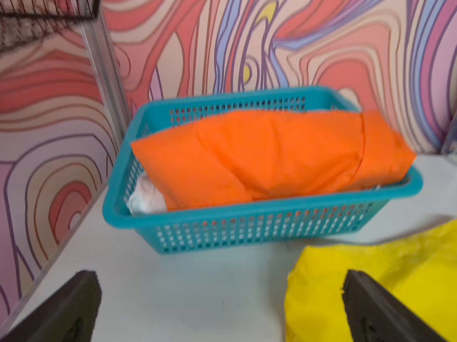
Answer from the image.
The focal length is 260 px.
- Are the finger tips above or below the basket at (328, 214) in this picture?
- The finger tips appear below the basket at (328, 214) in the picture.
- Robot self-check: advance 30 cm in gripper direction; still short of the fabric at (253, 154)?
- Nope.
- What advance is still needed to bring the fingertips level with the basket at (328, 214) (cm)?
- The basket at (328, 214) is 17.6 cm ahead.
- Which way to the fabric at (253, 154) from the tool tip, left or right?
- Right, no doubt.
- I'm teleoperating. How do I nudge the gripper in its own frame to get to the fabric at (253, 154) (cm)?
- The hand-frame displacement from the fingertips to the fabric at (253, 154) is 4.1 cm to the right, 6.9 cm down and 20.8 cm forward.
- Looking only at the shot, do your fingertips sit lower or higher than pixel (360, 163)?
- The fingertips are lower in the shot.
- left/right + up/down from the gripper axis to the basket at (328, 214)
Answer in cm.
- Shift 13.0 cm to the right and 12.7 cm down.
